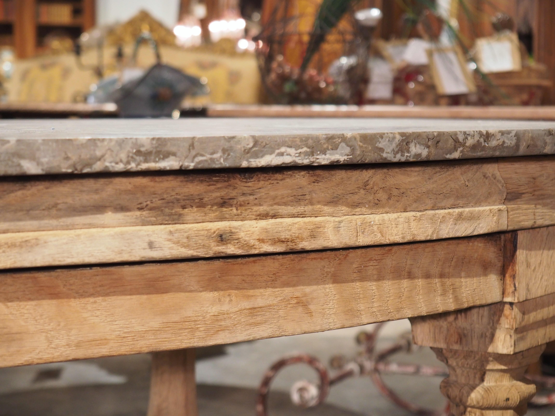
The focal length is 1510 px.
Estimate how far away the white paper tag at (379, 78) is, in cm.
347.2
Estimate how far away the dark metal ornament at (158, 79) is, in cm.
300.5
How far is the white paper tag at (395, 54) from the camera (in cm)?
360.6
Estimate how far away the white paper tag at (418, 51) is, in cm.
315.5
